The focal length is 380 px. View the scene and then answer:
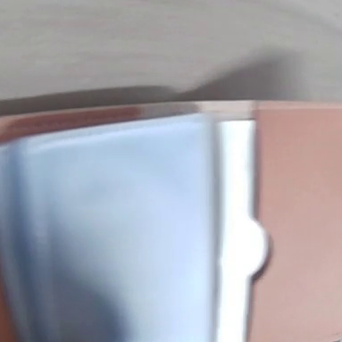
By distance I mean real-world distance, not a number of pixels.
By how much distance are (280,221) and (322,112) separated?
0.04m

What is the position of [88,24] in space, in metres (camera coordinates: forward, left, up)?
(0.094, 0.021, 0.039)

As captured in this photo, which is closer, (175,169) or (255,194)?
(175,169)

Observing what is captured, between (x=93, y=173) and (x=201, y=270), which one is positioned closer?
(x=93, y=173)

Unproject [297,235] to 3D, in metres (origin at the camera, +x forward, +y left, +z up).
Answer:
(0.127, -0.045, -0.022)

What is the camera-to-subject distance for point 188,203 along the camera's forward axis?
103 mm

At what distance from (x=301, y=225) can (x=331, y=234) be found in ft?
0.06

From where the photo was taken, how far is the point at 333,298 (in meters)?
0.14

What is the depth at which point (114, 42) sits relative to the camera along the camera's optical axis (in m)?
0.10

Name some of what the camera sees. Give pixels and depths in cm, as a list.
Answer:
- blue-grey pockets (121, 233): 9.0 cm

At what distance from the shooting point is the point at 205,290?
11.3 cm

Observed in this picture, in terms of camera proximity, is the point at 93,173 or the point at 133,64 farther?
the point at 133,64

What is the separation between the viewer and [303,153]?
0.12 meters

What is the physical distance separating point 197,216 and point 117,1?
0.07 m

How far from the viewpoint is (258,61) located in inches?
5.81

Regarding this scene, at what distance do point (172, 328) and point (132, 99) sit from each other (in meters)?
0.07

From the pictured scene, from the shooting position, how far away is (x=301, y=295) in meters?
0.13

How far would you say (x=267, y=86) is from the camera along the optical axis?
153mm
